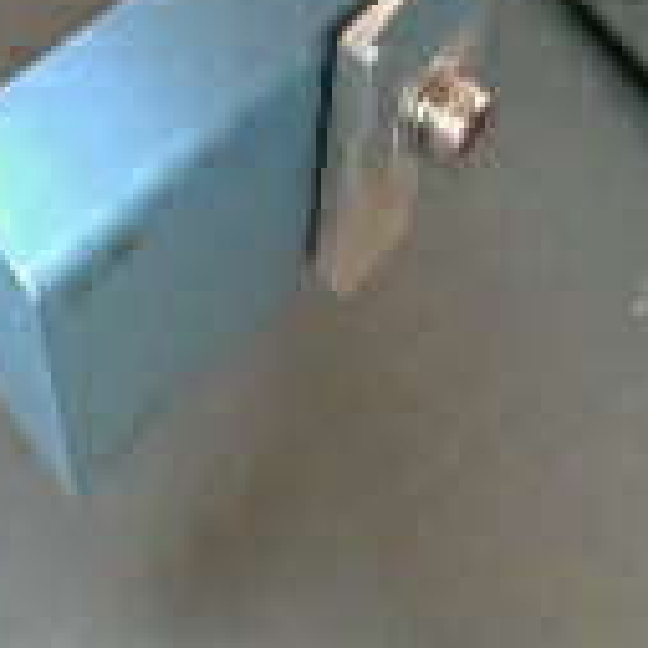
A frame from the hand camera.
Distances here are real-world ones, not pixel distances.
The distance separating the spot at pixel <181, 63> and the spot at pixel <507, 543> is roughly 14 centimeters.
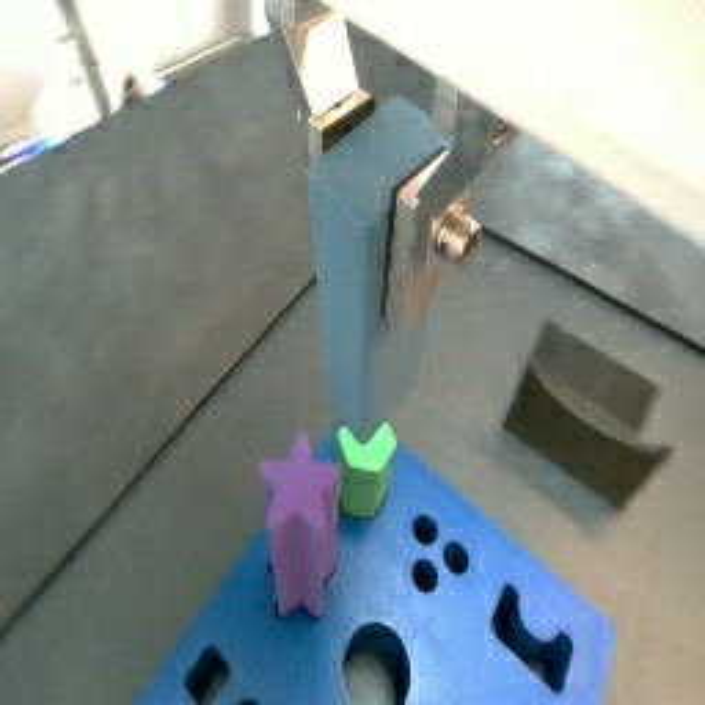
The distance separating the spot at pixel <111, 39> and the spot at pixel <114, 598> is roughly 44 centimeters.
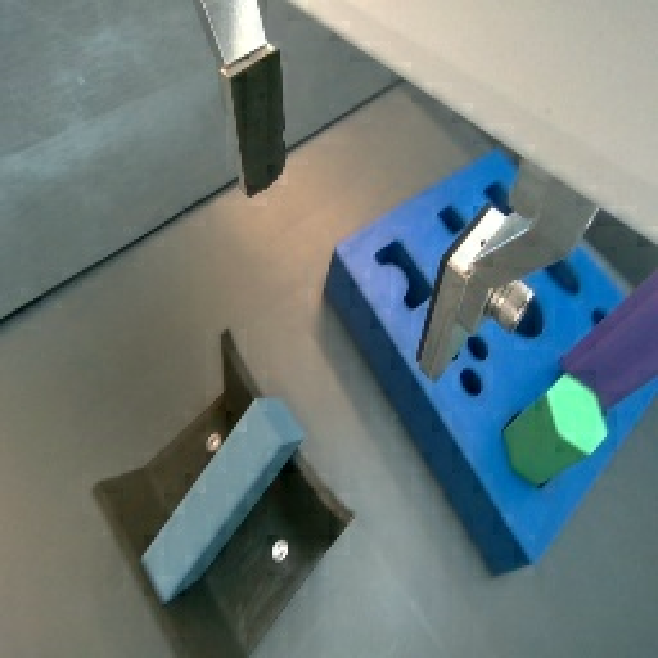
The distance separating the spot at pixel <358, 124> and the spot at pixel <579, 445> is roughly 36 centimeters.
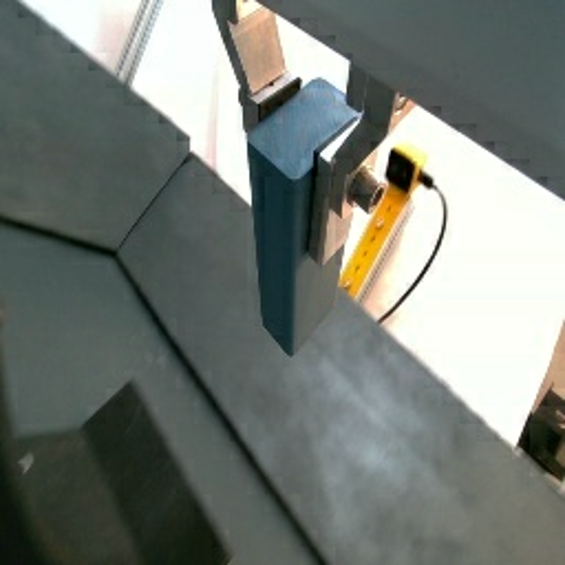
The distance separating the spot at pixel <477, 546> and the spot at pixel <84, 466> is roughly 32 centimeters.
